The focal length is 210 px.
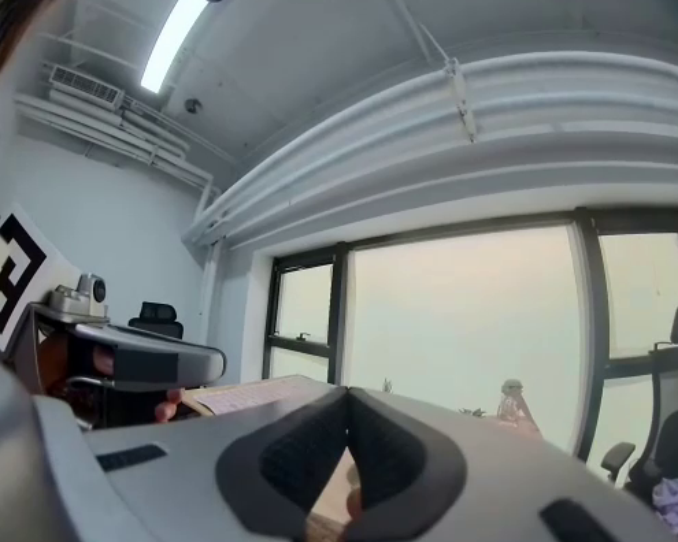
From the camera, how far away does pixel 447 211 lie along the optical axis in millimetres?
1094

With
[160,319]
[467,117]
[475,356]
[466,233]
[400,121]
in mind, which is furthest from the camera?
[160,319]

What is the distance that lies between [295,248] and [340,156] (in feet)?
3.449

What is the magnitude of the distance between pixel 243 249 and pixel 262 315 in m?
0.802

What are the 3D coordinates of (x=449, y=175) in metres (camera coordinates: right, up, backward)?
(0.620, 0.550, -1.033)

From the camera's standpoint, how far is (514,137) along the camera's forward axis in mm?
738

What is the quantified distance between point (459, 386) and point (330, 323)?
1.013 meters

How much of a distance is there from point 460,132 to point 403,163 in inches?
14.97

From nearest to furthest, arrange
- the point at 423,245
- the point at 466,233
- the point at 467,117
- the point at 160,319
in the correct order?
the point at 467,117, the point at 466,233, the point at 423,245, the point at 160,319

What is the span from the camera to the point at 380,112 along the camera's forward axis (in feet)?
2.541

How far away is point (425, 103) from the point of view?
694 millimetres

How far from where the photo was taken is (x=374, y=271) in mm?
1588

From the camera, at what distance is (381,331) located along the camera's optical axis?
1427 mm

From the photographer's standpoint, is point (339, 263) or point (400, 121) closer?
point (400, 121)

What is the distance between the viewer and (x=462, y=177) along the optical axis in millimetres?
988

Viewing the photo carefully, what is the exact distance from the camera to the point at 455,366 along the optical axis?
3.494 ft

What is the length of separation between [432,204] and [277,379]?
138.6 cm

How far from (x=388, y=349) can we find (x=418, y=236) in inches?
32.54

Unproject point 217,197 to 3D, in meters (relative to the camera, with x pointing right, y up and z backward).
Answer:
(-1.620, 0.987, -2.493)

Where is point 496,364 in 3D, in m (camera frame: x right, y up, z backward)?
(0.898, -0.528, -0.925)

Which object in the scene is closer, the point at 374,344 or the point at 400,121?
the point at 400,121

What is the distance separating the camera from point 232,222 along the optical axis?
6.273 ft

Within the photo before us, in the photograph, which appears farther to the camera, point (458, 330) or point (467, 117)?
point (458, 330)
